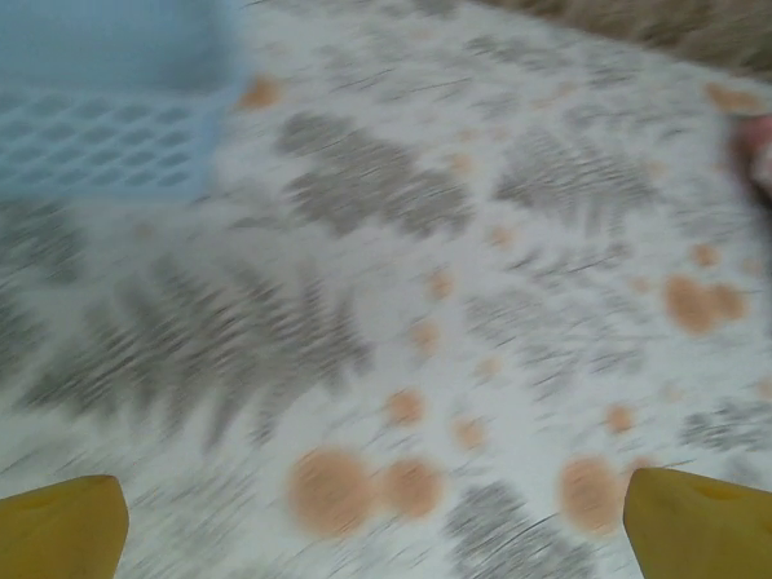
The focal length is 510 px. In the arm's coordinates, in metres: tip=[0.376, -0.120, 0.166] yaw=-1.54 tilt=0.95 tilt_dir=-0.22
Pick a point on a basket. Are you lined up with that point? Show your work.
Basket: at (76, 129)
Spot straight below the gripper: (264, 532)
Gap right in the picture ≈ -0.096 m
Gap up in the picture ≈ 0.150 m
Picture right, in the arm's axes = (cos(yaw), sin(yaw)) = (cos(-1.54), sin(-1.54)) = (0.031, -1.000)
Picture up, in the arm's axes = (-sin(yaw), cos(yaw)) = (1.000, 0.031)
Move = gap right * picture right + gap up * picture up = -0.096 * (0.031, -1.000) + 0.150 * (1.000, 0.031) = (0.147, 0.101) m
New position = tip + move = (0.376, -0.120) + (0.147, 0.101) = (0.523, -0.019) m
Distance to move = sqrt(0.147^2 + 0.101^2) = 0.178 m
Lined up (within 0.02 m)? 0.178 >= 0.02, so no
